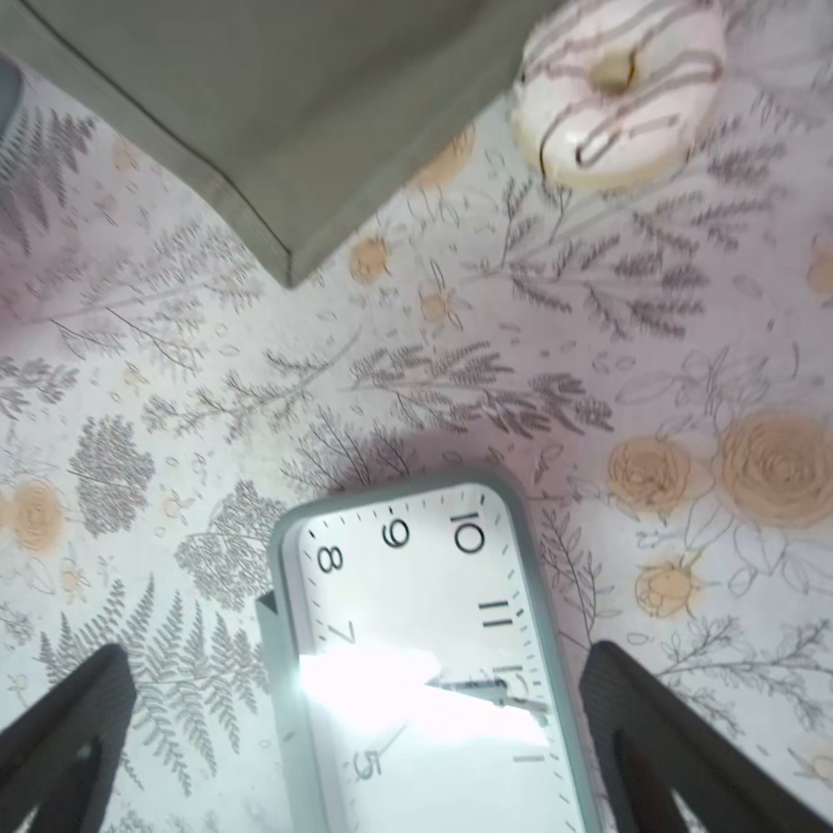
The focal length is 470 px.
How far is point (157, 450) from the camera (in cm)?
25.2
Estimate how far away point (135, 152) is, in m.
0.269
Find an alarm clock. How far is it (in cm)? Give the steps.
Pixel: (421, 613)
Endpoints: (269, 691), (557, 646)
Size in the image = sqrt((557 - 269)^2 + (691 - 646)^2) = 291 px
Actual size: about 10.7 cm
Distance from the camera = focal length * actual size / size in the image = 470 * 10.7 / 291 = 17.3 cm
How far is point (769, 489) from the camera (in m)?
0.168
